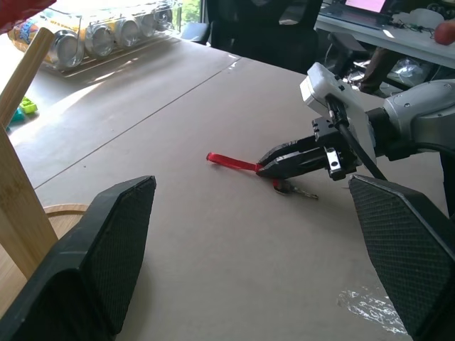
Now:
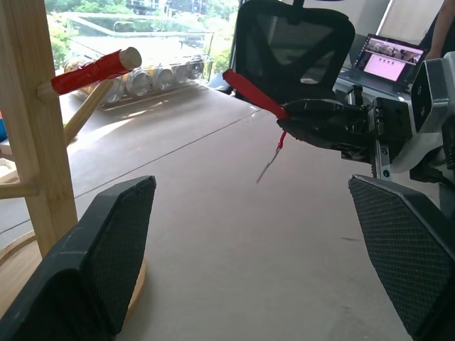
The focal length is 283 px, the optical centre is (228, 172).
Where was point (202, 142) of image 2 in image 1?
[182, 101]
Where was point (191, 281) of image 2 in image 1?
[189, 257]
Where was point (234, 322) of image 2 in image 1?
[241, 295]
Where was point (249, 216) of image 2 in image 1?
[243, 177]
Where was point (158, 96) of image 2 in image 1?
[125, 55]
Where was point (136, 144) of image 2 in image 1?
[108, 112]
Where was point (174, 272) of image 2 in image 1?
[169, 249]
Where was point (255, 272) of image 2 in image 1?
[257, 237]
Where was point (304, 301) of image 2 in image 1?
[312, 261]
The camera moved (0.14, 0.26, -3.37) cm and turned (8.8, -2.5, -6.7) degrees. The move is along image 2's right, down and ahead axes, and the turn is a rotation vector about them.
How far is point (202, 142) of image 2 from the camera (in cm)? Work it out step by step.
Match in image 1: (182, 101)
Lens distortion: small
Corrected for the turn = (182, 101) rotated by (-8.8, 2.5, 6.7) degrees = (201, 142)
Shift in x = 201 - 202 = -1 px, too small to triangulate
Depth by eye ≈ 49.4 cm
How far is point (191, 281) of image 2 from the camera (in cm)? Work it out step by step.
Match in image 1: (189, 257)
Lens distortion: small
Corrected for the turn = (189, 257) rotated by (-8.8, 2.5, 6.7) degrees = (187, 301)
Shift in y = 301 - 281 = 20 px
Pixels from centre = 301 - 172 = 129 px
Depth = (focal length · move down - pixels from centre · move ahead) / shift = (283 · 0.26 - 129 · (-3.37)) / 20 = (73.58 - (-434.73)) / 20 = 508.31 / 20 = 25.4 cm
